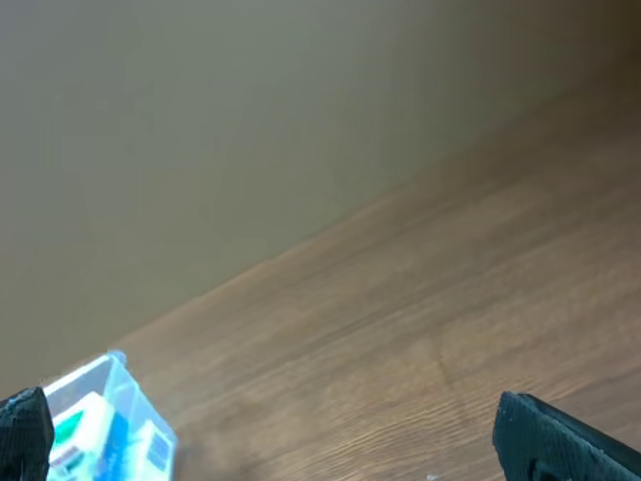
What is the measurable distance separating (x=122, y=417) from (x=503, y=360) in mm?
277

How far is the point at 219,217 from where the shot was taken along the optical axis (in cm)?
59.3

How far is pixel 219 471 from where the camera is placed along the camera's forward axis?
353mm

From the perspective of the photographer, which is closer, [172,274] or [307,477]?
[307,477]

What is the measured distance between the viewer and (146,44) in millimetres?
493

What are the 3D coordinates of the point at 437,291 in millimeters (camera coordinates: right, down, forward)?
(101, 45, 414)

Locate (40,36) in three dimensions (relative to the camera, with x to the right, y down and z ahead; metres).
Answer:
(-0.301, -0.220, 0.473)

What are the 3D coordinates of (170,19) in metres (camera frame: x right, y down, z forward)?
(-0.162, -0.239, 0.487)

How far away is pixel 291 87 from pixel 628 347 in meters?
0.409

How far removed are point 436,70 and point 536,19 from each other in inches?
4.89

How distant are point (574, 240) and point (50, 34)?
1.797 feet

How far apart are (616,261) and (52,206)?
58.7 cm

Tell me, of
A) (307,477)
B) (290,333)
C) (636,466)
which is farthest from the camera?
(290,333)

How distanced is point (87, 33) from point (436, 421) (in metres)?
0.503

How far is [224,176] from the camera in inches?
22.45

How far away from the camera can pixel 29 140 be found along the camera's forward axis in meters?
0.515

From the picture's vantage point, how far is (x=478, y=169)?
56.4 cm

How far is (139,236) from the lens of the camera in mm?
586

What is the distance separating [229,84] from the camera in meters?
0.525

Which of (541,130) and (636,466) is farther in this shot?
(541,130)

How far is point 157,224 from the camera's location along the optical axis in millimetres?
583

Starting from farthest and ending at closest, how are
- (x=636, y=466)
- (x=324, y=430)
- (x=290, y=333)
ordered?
1. (x=290, y=333)
2. (x=324, y=430)
3. (x=636, y=466)

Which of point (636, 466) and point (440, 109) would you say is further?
point (440, 109)
